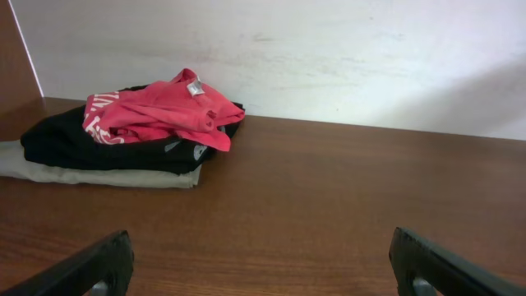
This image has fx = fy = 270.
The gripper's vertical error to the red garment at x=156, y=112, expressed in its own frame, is 54 millimeters down.
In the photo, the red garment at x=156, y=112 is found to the left of the gripper.
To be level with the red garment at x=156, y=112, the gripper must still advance 313 millimeters.
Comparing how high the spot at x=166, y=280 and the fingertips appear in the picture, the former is lower.
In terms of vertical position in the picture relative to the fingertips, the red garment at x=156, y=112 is further up.
